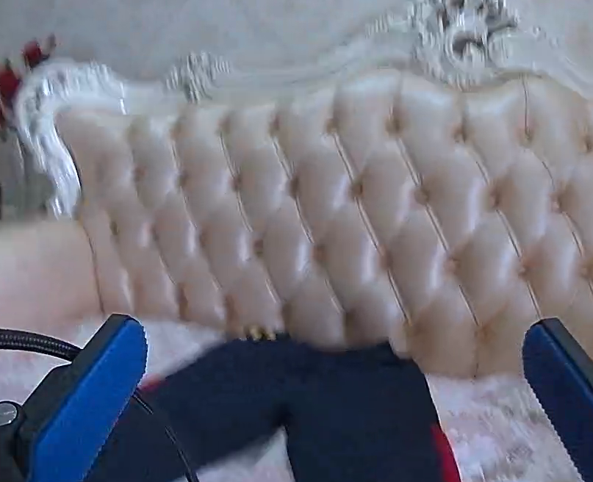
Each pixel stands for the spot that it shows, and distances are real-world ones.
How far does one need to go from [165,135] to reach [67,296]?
463 millimetres

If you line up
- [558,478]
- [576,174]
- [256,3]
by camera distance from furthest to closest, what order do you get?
[256,3]
[576,174]
[558,478]

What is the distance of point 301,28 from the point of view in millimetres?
1049

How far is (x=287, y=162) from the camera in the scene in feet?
3.151

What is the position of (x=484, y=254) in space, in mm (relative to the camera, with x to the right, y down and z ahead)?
(358, 32, 823)

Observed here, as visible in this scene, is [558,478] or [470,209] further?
[470,209]

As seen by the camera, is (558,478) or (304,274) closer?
(558,478)

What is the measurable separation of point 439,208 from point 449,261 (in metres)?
0.107

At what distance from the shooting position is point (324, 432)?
24.15 inches

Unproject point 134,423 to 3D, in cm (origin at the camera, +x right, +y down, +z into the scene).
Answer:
(-24.6, 27.9, 62.1)

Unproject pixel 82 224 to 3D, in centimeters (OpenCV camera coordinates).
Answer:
(-55.9, -3.0, 109.9)

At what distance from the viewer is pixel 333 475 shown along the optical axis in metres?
0.531

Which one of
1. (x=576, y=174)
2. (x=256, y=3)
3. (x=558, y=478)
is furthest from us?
(x=256, y=3)

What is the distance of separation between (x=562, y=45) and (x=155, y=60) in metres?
1.087

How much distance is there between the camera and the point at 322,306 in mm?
936

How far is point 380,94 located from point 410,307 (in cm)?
44.6

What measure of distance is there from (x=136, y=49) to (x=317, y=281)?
865 mm

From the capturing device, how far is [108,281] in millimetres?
1074

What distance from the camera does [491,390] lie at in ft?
2.500

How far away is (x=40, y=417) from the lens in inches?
2.80

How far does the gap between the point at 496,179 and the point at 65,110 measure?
106.4cm

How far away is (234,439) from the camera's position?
0.634 metres
